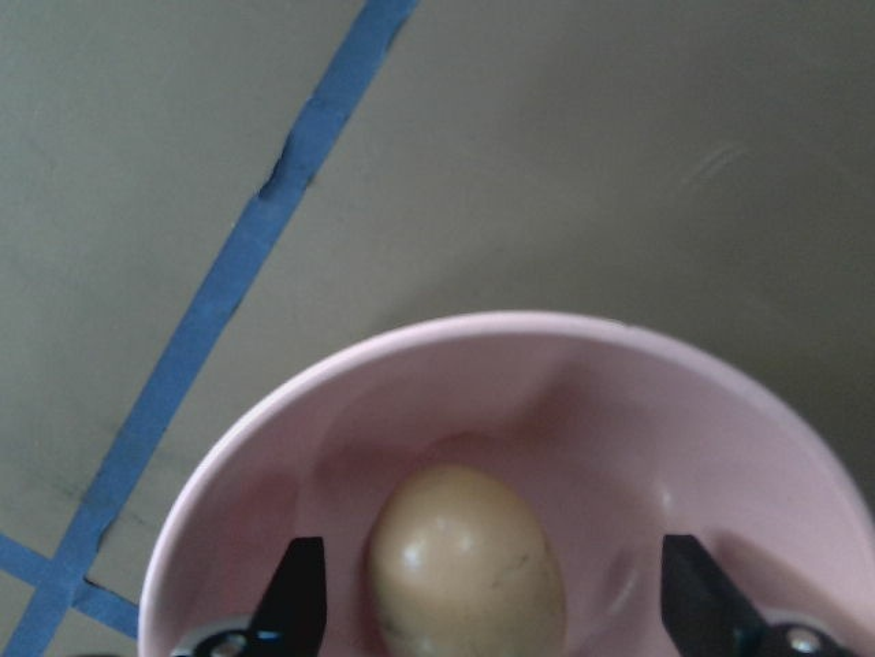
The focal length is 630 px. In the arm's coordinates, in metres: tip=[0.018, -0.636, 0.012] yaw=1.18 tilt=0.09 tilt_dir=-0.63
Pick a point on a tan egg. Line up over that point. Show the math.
Tan egg: at (462, 568)
Spot straight below the gripper: (490, 558)
Gap right in the image: about -0.007 m
Gap up in the image: about 0.014 m
Image right, in the arm's axes = (cos(yaw), sin(yaw)) = (cos(1.18), sin(1.18)) = (0.381, 0.925)
Image up, in the arm's axes = (-sin(yaw), cos(yaw)) = (-0.925, 0.381)
Move = gap right * image right + gap up * image up = -0.007 * (0.381, 0.925) + 0.014 * (-0.925, 0.381) = (-0.016, -0.001) m
New position = tip + move = (0.018, -0.636) + (-0.016, -0.001) = (0.002, -0.637) m
Distance to move = sqrt((-0.016)^2 + (-0.001)^2) = 0.016 m
Lined up to begin with (within 0.02 m)? 0.016 < 0.02, so yes
